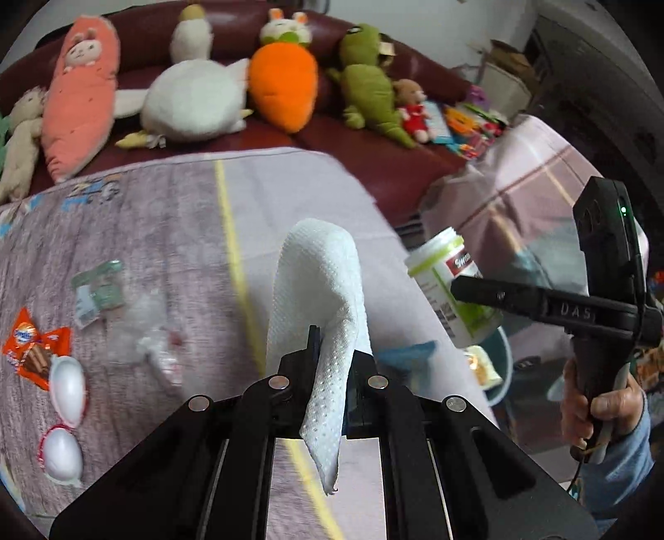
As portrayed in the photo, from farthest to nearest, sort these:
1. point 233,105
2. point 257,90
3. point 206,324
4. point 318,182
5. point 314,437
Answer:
point 257,90, point 233,105, point 318,182, point 206,324, point 314,437

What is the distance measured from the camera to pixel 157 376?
0.19m

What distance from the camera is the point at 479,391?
275 mm

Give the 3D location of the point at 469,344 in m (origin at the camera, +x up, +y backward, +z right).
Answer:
(-0.056, -0.165, 0.109)

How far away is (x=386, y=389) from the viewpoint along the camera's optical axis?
0.240 ft

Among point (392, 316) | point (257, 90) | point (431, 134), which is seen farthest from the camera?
point (431, 134)

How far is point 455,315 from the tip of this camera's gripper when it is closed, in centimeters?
10.0

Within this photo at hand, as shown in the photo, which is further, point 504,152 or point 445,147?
point 445,147

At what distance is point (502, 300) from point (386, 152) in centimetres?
75.4

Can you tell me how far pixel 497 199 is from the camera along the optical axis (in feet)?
1.53

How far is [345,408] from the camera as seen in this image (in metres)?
0.07

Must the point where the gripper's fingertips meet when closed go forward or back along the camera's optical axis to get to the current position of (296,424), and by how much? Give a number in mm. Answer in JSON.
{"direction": "back", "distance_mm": 64}

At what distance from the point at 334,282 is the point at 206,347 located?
7.09 inches

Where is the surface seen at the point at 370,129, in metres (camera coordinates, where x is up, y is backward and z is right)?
(0.515, -0.822, 0.165)

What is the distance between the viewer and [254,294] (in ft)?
0.90

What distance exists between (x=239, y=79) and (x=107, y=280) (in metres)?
0.72

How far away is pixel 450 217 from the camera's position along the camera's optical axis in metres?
0.57

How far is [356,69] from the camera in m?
0.70

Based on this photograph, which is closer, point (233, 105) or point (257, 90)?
point (233, 105)

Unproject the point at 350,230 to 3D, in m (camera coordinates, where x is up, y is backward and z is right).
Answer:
(0.059, -0.377, 0.038)

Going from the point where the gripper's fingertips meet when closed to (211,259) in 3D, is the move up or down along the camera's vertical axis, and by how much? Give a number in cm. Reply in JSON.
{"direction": "up", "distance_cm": 4.8}

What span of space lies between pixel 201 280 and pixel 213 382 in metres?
0.12

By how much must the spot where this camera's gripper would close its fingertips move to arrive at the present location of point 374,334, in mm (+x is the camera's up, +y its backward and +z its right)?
(-39, -156, 57)

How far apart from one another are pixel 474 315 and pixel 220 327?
232 millimetres

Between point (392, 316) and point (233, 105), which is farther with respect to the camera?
point (233, 105)

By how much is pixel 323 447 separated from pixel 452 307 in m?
0.14

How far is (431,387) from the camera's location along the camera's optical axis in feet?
0.86
